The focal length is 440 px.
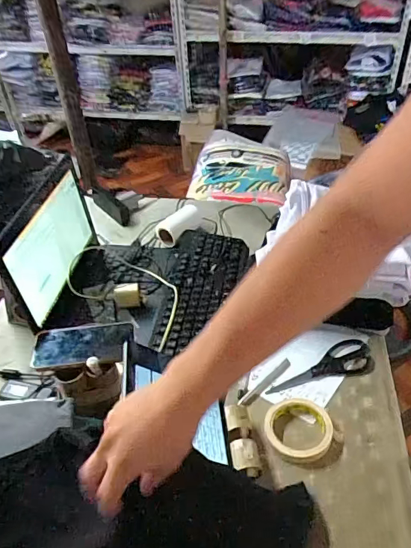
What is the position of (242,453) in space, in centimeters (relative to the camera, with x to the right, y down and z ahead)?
(5.0, 24.3, 57.5)

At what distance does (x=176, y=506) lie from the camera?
0.539 meters

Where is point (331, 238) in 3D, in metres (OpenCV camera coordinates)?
(0.097, -0.027, 0.339)

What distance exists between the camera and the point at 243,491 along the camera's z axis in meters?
0.561

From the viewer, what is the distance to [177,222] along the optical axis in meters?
1.073

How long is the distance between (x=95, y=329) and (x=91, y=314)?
0.583 feet

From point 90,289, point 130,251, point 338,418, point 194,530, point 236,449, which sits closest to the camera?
point 194,530

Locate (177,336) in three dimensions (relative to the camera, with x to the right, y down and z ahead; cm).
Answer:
(-4.9, 11.1, 77.5)

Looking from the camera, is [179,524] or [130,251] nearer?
[179,524]

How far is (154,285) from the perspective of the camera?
2.982 ft

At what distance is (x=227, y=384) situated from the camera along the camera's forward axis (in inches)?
14.84

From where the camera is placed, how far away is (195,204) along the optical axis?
3.719ft

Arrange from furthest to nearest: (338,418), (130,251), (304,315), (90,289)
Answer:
(130,251) > (90,289) > (338,418) > (304,315)

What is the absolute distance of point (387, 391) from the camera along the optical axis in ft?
2.284

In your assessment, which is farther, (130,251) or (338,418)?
(130,251)

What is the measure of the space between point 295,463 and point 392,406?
19.5 centimetres

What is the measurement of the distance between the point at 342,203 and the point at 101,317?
61.0 cm

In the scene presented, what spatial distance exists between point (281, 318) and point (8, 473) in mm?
386

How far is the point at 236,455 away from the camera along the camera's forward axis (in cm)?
57.2

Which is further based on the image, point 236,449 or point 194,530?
point 236,449

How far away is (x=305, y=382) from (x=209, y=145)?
3.762ft

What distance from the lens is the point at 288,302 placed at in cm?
35.0

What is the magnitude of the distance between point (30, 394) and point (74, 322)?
0.163 m
